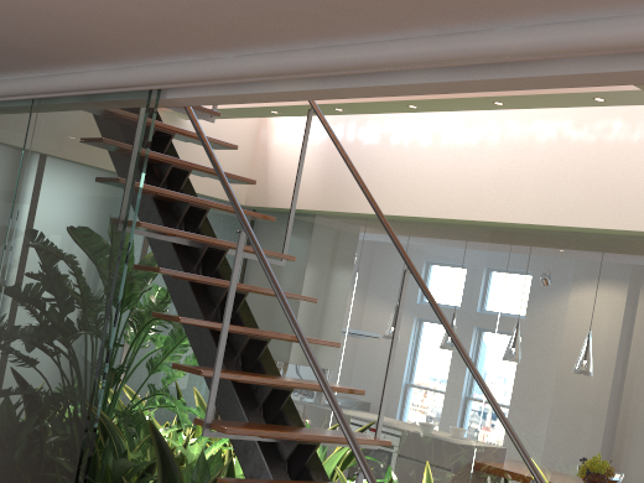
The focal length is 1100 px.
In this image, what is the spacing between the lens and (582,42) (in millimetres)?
2374

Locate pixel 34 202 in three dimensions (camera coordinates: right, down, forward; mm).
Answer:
(-1132, -151, 4514)

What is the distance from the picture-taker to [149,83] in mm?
3823

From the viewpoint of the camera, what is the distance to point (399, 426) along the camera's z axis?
621cm

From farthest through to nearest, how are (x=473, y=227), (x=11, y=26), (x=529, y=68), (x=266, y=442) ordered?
(x=473, y=227)
(x=266, y=442)
(x=11, y=26)
(x=529, y=68)

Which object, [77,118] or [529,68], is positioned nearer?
[529,68]

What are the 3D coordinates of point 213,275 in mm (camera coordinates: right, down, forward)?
(-451, 145, 4695)

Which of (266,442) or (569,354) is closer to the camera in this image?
(266,442)

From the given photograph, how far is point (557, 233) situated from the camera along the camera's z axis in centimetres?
559

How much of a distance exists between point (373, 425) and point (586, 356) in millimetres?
1556

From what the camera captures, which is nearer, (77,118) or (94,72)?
(94,72)

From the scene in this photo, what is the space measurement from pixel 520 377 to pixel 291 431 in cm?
203

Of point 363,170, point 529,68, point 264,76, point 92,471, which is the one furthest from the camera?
point 363,170

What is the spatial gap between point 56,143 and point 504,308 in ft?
8.21

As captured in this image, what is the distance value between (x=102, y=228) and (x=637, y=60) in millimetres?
2227

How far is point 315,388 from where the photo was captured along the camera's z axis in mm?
4174

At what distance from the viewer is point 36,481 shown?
13.4 ft

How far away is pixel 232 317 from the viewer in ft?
14.8

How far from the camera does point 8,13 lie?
3.50m

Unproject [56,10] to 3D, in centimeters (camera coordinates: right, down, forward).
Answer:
(-77, -67, 334)

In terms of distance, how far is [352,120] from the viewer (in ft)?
22.3

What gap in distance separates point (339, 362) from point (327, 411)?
31 cm

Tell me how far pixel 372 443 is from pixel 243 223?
99cm
